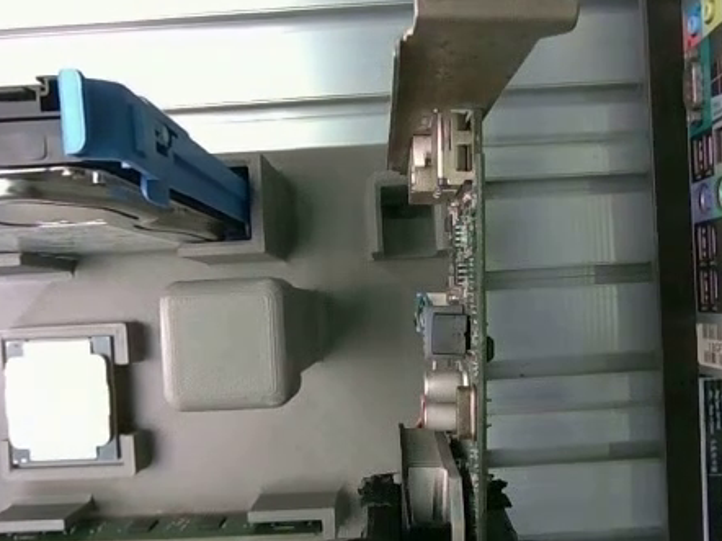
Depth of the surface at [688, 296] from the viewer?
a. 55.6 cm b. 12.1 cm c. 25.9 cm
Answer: c. 25.9 cm
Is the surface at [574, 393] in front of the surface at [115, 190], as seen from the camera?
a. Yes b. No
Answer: b. No
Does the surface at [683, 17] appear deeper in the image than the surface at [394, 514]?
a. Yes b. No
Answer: a. Yes
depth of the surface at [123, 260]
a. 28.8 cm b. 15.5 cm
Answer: a. 28.8 cm
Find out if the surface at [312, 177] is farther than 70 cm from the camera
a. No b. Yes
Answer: a. No
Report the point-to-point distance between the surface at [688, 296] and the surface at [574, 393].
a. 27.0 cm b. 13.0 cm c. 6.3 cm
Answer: c. 6.3 cm
